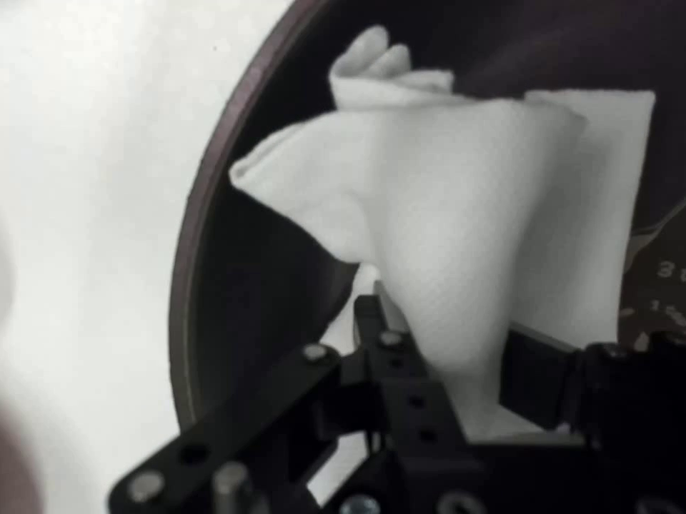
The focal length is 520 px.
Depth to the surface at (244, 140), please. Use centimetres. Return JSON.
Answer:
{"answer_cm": 15.0}
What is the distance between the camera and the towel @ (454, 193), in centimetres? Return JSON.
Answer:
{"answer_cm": 12.7}
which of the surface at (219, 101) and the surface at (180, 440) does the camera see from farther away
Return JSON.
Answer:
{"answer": "surface at (219, 101)"}
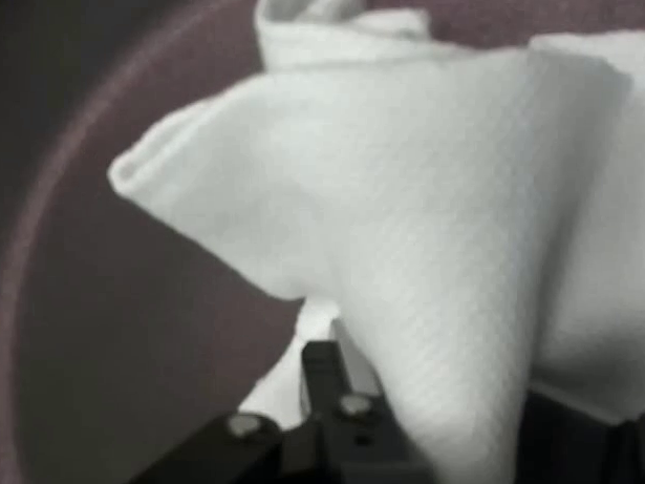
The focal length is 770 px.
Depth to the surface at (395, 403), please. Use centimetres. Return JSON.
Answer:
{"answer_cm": 13.1}
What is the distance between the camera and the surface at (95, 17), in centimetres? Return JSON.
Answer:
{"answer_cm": 17.2}
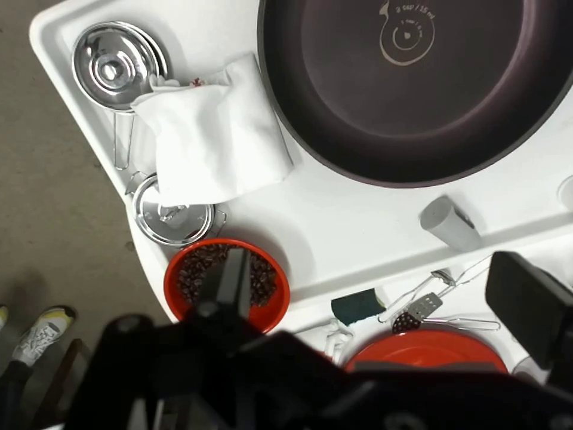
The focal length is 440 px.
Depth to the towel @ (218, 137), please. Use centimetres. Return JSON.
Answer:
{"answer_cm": 48.6}
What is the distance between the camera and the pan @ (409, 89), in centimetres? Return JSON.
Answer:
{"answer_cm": 48.9}
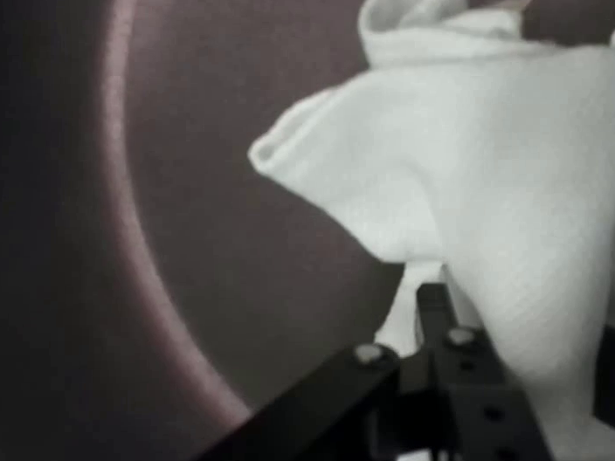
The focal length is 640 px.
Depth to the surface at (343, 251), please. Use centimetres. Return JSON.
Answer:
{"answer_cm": 18.1}
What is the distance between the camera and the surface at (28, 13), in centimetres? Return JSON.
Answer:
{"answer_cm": 17.3}
